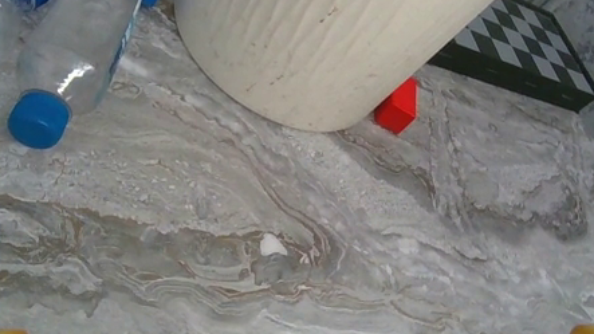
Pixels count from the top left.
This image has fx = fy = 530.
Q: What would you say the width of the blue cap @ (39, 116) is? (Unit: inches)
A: 1.2 inches or so.
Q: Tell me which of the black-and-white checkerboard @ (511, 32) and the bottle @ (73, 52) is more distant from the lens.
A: That's the black-and-white checkerboard.
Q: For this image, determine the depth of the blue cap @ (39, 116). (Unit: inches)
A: The depth is 11.8 inches.
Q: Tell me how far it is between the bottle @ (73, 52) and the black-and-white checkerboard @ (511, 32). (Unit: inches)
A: ~23.8 inches
